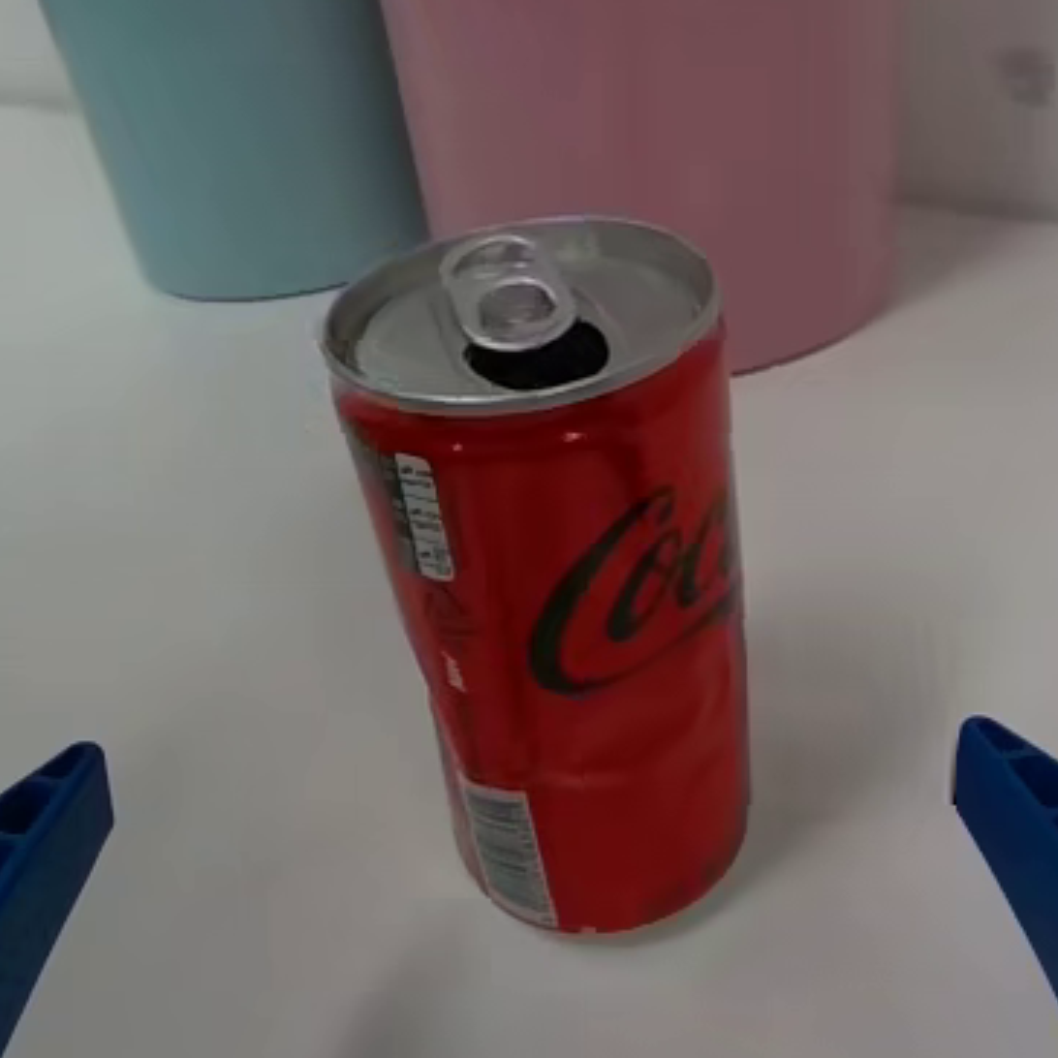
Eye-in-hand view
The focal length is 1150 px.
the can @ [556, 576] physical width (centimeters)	4.8
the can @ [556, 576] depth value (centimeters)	14.3
